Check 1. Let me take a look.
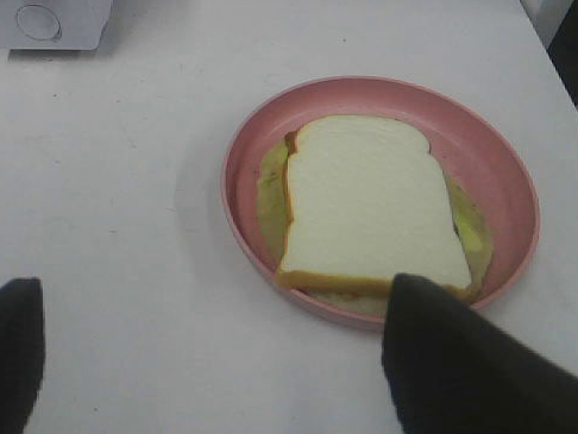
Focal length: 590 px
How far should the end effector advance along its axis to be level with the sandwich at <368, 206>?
23.0 cm
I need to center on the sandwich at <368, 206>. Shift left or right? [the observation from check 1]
Right
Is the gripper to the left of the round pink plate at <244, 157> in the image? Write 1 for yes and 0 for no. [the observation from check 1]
1
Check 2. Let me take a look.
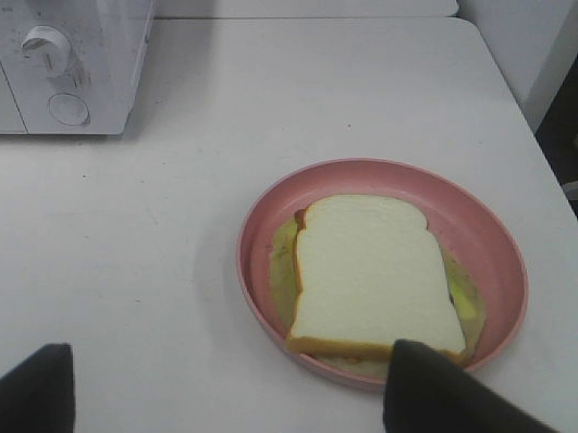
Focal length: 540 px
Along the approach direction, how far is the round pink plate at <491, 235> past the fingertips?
28.9 cm
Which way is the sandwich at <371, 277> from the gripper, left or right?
Right
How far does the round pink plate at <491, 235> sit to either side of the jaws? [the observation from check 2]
20.7 cm to the right
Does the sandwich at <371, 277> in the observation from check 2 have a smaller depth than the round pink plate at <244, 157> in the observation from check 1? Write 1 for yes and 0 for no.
1
